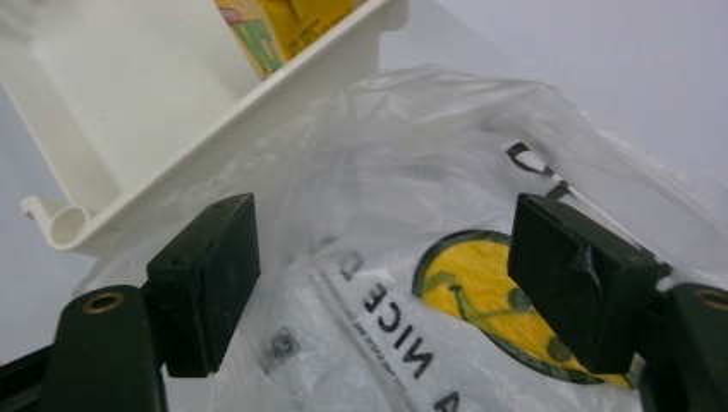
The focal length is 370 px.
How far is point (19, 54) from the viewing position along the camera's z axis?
11.34 inches

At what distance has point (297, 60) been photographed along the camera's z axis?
0.520 feet

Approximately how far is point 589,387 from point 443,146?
13.9cm

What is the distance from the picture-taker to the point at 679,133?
20.3cm

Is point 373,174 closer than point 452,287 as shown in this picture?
No

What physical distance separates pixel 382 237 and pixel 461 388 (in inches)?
3.31

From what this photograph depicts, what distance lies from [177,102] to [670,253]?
295mm

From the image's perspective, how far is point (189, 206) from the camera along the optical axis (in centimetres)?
15.2

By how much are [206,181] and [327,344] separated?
102mm

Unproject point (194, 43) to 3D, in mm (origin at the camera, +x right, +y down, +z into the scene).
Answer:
(-125, -121, 276)

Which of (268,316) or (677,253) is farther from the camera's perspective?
(268,316)

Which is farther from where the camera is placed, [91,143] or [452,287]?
[91,143]

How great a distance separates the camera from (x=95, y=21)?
30.1cm

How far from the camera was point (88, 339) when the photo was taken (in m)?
0.06

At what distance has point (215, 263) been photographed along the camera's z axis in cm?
7.4

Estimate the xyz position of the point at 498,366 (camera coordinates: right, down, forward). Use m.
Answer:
(0.065, 0.078, 0.179)

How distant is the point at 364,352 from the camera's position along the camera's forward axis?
19.0 cm

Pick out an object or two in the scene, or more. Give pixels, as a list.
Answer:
- crinkled clear plastic bag [412, 258]
